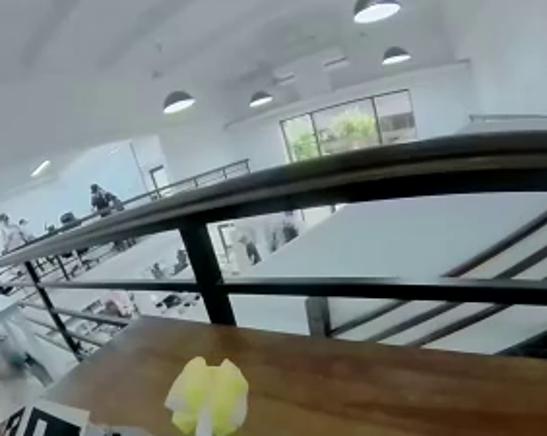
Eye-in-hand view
Q: At what distance from the camera does pixel (163,55) appear (feet)?
A: 16.2
Q: In this picture, how far from the camera is pixel (454,264) (feet)?
A: 6.0
Q: How far from the camera would you say pixel (412,336) is (feet)?
A: 6.8
Q: I need to know if pixel (388,330) is closer than 10ft to the camera. Answer yes or no.
A: yes
Q: So how far away from us is pixel (26,423) in this picture (feet)?
A: 0.4
Q: Between pixel (26,423) and pixel (18,47), how far is it (feet)?
A: 16.0
Q: What distance is pixel (18,47) from the camera at (feet)?
A: 9.5
